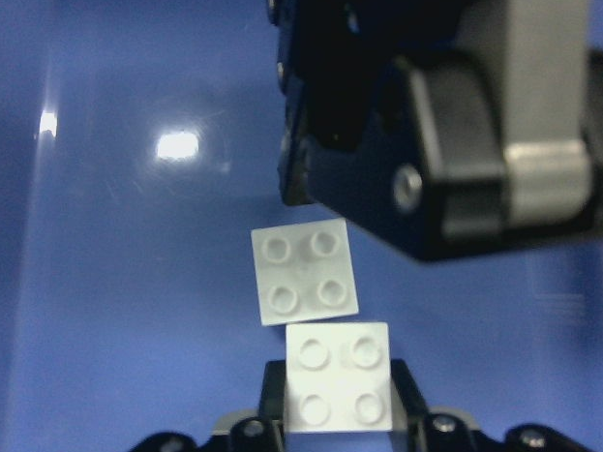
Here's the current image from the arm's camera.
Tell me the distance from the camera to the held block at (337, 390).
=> 0.137 m, roughly.
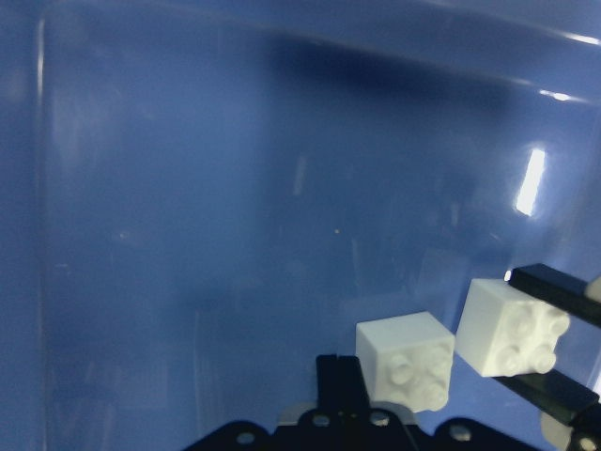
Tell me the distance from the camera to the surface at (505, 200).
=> 0.174 m, roughly.
